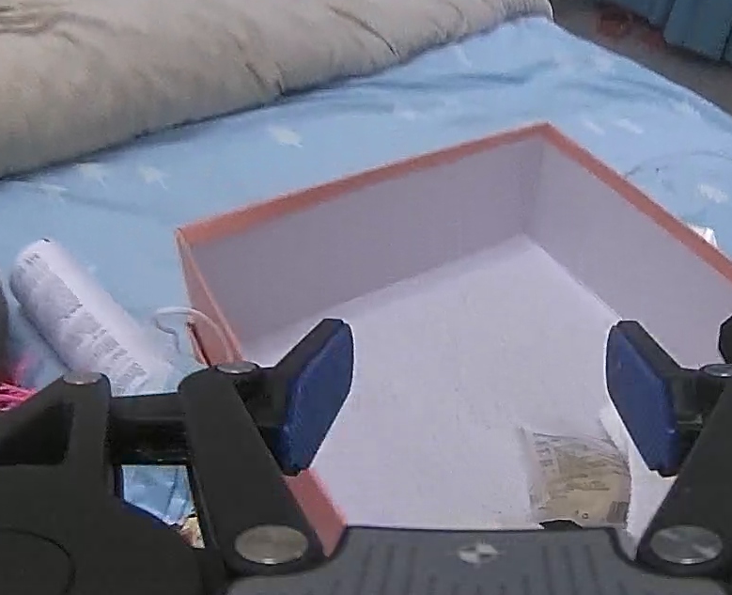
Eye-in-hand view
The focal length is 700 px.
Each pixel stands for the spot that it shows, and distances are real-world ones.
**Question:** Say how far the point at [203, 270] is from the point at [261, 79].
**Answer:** Looks like 314 mm.

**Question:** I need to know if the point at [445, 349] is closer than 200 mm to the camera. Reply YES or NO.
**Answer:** NO.

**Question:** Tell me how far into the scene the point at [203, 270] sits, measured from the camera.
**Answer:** Around 452 mm.

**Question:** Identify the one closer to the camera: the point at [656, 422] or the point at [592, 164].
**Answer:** It's the point at [656, 422].

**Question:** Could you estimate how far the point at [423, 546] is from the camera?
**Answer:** Close to 66 mm.

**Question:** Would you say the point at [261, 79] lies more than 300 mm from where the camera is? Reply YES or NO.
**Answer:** YES.

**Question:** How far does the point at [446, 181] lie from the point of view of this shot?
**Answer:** 525 mm from the camera.

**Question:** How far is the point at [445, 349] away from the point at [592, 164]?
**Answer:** Approximately 179 mm.

